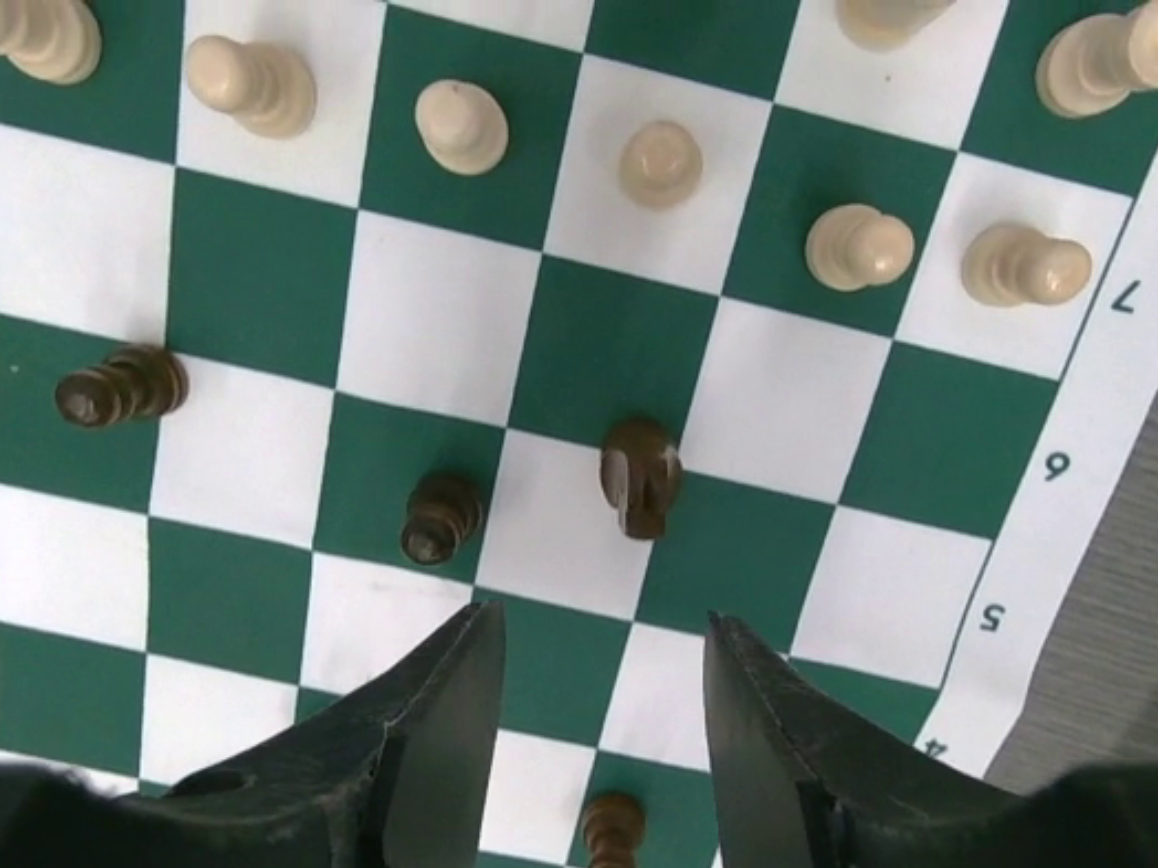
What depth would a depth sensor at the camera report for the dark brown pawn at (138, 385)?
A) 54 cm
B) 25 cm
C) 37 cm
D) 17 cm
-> D)
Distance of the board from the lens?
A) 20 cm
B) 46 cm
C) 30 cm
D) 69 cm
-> A)
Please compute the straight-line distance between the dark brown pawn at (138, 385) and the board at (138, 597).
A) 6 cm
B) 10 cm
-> A)
